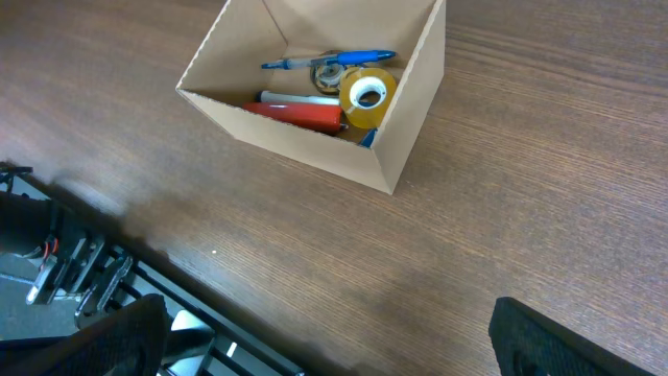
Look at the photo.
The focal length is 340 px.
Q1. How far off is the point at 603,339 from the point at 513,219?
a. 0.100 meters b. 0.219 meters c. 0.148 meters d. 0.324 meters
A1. a

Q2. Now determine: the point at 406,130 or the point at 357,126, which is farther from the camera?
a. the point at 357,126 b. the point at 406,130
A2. a

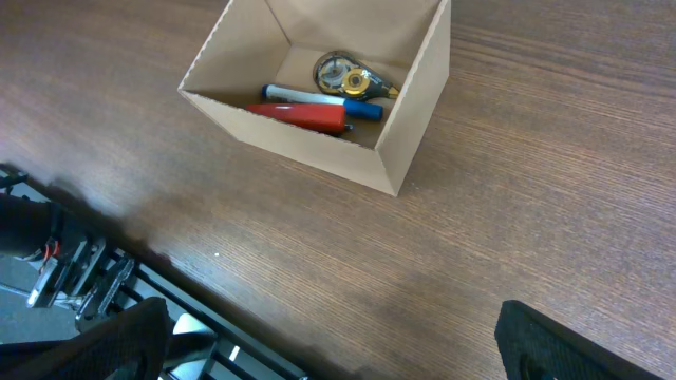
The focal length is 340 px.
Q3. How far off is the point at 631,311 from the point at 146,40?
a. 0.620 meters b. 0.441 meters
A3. a

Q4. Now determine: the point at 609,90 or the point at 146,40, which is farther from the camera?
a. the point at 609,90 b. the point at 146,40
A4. b

